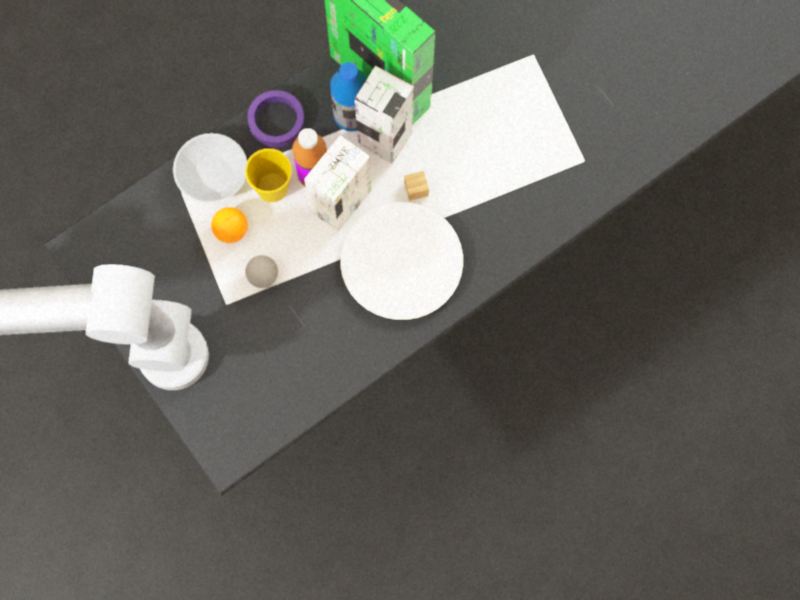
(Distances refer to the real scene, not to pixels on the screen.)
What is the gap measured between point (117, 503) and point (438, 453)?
689 millimetres

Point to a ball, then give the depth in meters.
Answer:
[261,271], 2.374 meters

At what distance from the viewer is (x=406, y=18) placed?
2.219 m

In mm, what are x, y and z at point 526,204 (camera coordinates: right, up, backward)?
(222, 168, -2465)

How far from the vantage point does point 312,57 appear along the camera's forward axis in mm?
3241

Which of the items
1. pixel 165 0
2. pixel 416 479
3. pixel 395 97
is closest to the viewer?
pixel 395 97

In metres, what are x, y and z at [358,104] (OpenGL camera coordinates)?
(-0.068, 0.321, -2.306)

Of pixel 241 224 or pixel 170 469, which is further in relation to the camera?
pixel 170 469

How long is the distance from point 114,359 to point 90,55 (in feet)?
2.374

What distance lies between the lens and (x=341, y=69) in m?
2.324

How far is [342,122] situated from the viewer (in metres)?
2.467

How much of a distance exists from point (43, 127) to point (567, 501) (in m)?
1.442

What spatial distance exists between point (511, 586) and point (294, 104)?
112.6cm

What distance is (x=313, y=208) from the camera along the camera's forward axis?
2.423m

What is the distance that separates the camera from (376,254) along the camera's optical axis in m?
2.436

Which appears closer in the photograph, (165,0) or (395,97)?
(395,97)

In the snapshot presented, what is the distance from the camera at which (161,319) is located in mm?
2146

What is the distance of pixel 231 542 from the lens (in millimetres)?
2956
